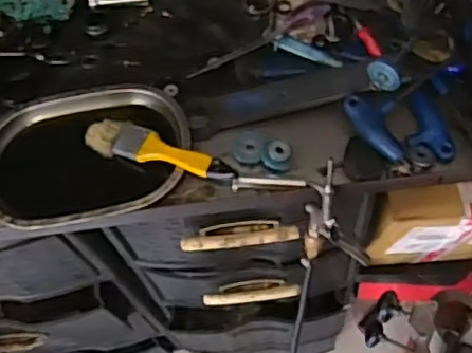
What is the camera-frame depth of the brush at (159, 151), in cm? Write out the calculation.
Edges: (84, 141), (236, 173)
Physical size across the view ≈ 16.2 cm
Size in pixels = √((236 − 84)² + (173 − 141)²) = 155 px
Focal length ≈ 640 px
Distance = focal length × physical size ÷ size in pixels = 640 × 16.2 ÷ 155 = 66.9 cm
